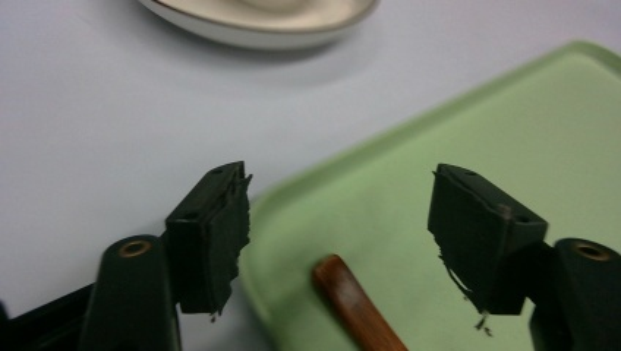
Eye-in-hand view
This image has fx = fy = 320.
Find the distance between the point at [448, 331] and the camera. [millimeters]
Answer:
around 132 mm
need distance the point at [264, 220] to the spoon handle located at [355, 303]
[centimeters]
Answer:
around 5.0 cm
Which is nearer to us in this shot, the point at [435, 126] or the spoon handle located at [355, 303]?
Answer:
the spoon handle located at [355, 303]
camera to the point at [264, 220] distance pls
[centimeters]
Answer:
around 13.7 cm
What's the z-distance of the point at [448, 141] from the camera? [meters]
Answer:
around 0.195 m
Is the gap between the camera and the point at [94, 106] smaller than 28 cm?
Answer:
yes
